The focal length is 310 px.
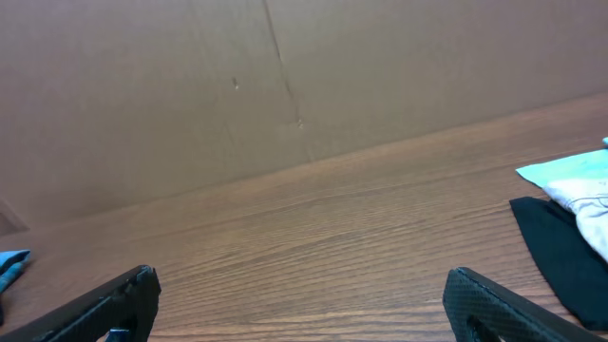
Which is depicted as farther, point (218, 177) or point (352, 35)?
point (218, 177)

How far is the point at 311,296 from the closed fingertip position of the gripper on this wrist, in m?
0.261

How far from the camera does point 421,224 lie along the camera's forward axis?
0.380 m

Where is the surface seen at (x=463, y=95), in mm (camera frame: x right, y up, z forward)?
(296, 136, 561)

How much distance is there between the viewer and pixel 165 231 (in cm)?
57.9

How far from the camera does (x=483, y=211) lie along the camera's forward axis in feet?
1.199

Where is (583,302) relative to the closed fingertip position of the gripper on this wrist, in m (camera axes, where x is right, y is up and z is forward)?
(0.218, -0.068, 0.141)

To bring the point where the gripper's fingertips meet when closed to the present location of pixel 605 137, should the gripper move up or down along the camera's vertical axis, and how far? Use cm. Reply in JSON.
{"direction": "up", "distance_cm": 7.9}

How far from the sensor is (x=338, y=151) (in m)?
0.636

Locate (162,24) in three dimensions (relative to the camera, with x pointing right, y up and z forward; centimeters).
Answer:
(-25.9, 27.3, 57.3)

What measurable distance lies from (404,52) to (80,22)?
615 mm

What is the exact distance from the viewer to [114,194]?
2.482 feet

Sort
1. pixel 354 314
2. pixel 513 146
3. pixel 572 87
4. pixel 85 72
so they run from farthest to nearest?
pixel 85 72 → pixel 572 87 → pixel 513 146 → pixel 354 314

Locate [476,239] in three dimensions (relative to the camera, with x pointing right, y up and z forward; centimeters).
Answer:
(18.9, -7.6, 33.1)

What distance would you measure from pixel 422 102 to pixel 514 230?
31.4 cm

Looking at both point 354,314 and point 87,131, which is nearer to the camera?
point 354,314

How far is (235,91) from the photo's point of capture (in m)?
0.611

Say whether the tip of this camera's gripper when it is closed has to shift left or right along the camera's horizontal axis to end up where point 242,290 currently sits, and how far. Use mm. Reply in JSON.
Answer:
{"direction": "left", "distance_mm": 71}

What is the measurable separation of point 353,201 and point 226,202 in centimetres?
26.4

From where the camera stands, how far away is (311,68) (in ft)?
1.890

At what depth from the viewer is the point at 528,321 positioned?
6.2 cm

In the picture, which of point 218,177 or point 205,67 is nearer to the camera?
point 205,67

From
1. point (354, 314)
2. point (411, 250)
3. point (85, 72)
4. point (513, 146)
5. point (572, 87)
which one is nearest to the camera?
point (354, 314)

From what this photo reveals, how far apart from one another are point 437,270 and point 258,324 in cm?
19.3

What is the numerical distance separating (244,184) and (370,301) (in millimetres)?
415

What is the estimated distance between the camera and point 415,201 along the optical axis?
0.423m

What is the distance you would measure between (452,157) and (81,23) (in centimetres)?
72.4
